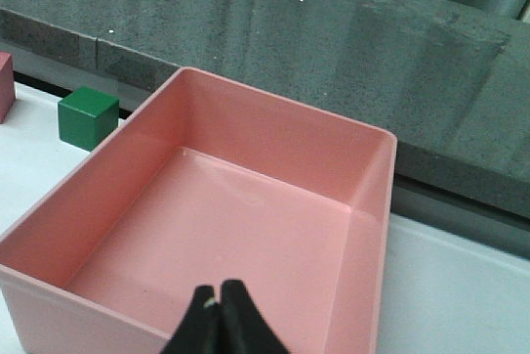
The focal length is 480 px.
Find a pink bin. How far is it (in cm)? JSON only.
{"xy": [63, 320], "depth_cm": 29.9}
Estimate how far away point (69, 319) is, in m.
0.295
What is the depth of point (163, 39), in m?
0.581
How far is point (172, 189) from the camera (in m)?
0.515
